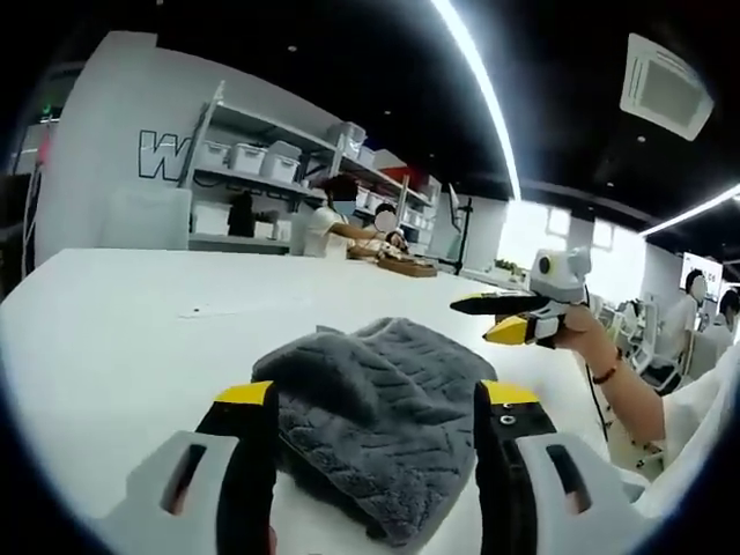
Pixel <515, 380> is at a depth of 31cm.
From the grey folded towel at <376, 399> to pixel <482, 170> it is 511cm.
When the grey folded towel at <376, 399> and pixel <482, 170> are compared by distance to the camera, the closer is the grey folded towel at <376, 399>.
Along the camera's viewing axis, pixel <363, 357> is 19cm out.
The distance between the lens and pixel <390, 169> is 423cm.
